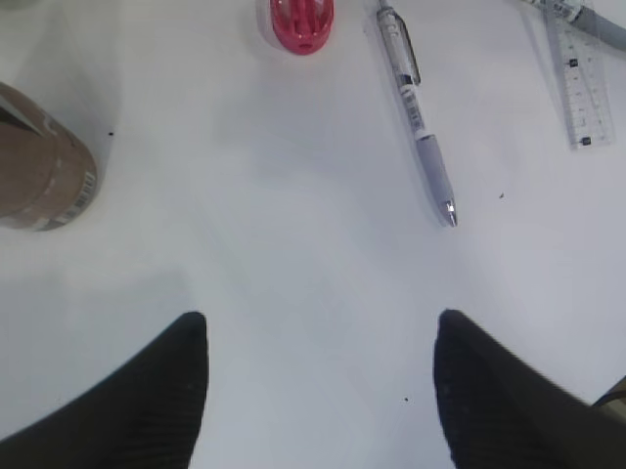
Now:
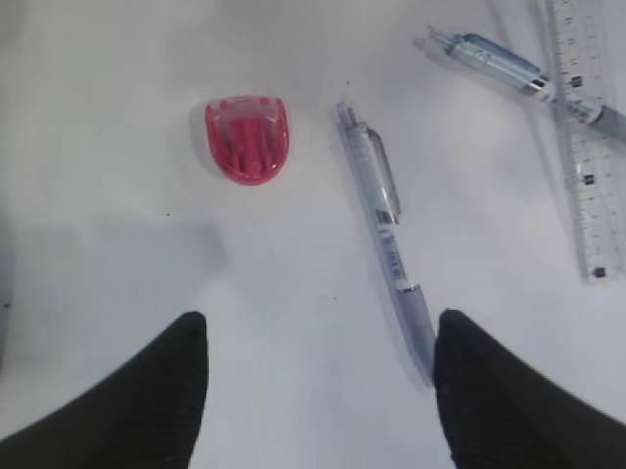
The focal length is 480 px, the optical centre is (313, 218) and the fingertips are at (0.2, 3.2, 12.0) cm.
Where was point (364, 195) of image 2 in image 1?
[390, 67]
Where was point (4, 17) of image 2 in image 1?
out of view
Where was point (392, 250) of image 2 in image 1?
[413, 106]
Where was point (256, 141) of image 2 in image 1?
[308, 13]
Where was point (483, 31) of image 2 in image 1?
out of view
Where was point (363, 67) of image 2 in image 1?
out of view
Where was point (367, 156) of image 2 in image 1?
[393, 33]
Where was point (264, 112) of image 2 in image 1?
out of view
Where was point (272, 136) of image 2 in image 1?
[320, 13]
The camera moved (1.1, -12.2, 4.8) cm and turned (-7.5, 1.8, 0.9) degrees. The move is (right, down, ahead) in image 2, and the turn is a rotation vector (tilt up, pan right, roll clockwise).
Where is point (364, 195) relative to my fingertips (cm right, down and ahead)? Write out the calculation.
Match in image 1: (390, 67)
Lens distortion: small
Without the rotation = (390, 67) rotated by (7.5, -1.8, -0.9) degrees = (375, -6)
Parallax in y = -6 − 195 = -201 px
Pixels from centre = -6 − 218 = -224 px
Depth = (focal length × move down − pixels from centre × move ahead) / parallax = (480 × (-12.2) − (-224) × 4.8) / (-201) = (-5856 − (-1075.2)) / (-201) = -4780.8 / (-201) = 23.8 cm
Right of the camera = (x − centre x) × depth / focal length = (364 − 313) × 23.8 / 480 = 2.5 cm
Down from the camera = (y − centre y) × depth / focal length = (195 − 218) × 23.8 / 480 = -1.1 cm
Offset = (right, down, depth) − fingertips = (2.5, -1.1, 23.8) − (0.2, 3.2, 12.0) = (2.3, -4.3, 11.8) cm
Between the fingers? no
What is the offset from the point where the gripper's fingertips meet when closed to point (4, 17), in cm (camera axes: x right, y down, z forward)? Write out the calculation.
Match in image 1: out of view, so can't triangulate
Depth by eye ≈ 21.7 cm
Right of the camera ≈ -13.8 cm
Down from the camera ≈ -9.1 cm
Offset = (right, down, depth) − fingertips = (-13.8, -9.1, 21.7) − (0.2, 3.2, 12.0) = (-14.0, -12.3, 9.7) cm
Between the fingers? no
